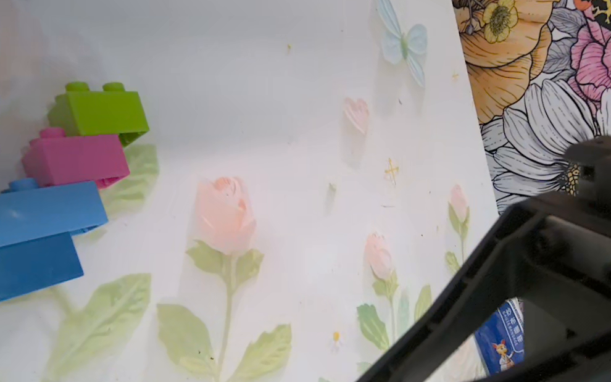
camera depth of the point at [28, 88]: 24.5 cm
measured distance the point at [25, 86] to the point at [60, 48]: 2.8 cm
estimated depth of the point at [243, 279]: 29.4 cm
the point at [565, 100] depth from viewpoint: 57.5 cm
